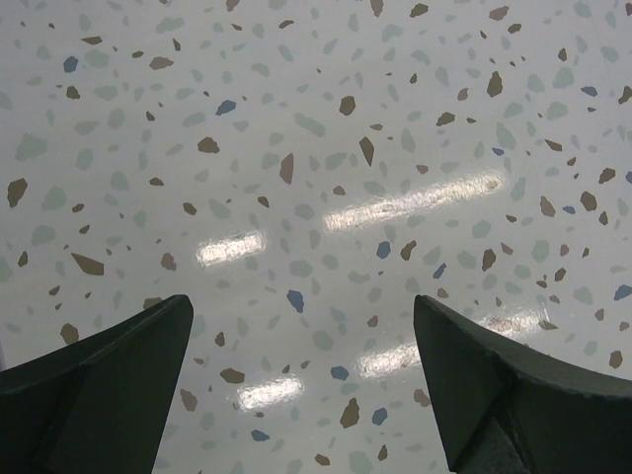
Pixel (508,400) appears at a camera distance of 7.6 cm.
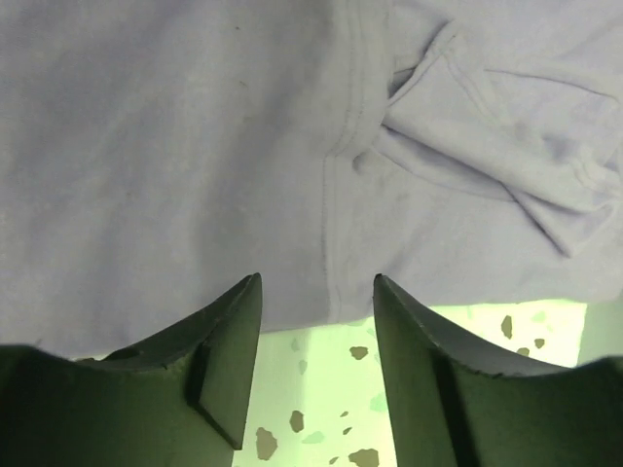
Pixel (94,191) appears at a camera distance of 16.0 cm.
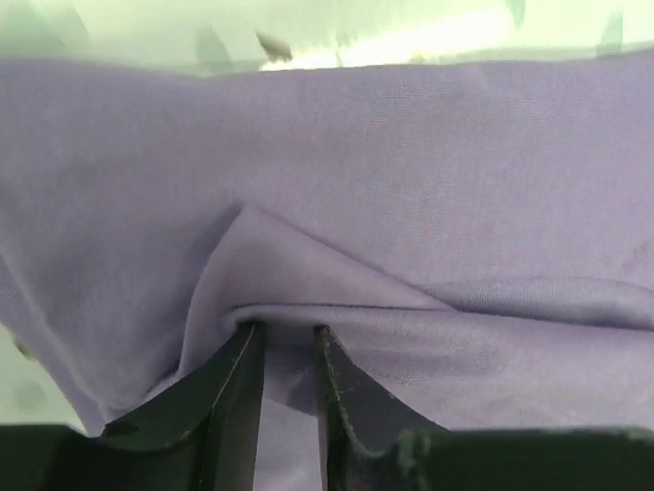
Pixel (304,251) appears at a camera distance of 13.9 cm.
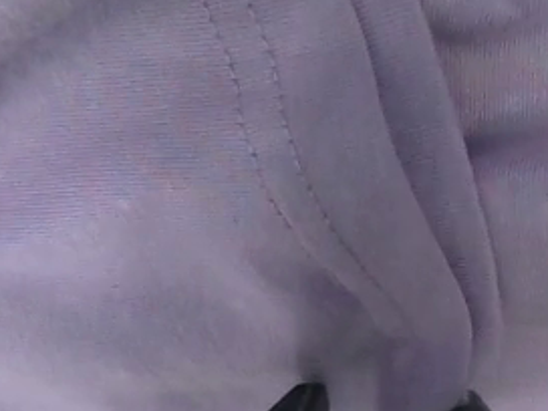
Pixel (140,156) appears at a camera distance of 12.2 cm.
